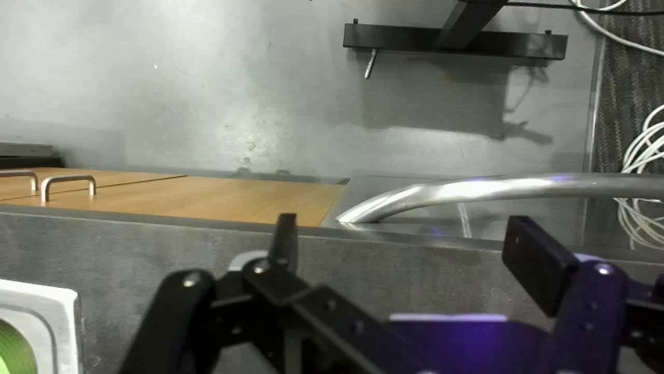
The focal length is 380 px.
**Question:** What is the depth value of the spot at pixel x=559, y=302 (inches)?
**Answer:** 4.9 inches

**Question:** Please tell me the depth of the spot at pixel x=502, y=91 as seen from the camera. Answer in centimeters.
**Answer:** 109.7 centimeters

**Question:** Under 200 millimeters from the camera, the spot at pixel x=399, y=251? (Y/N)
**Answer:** N

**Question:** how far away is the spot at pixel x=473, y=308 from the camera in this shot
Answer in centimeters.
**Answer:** 28.8 centimeters

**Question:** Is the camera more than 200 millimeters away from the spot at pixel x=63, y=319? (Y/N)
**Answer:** Y

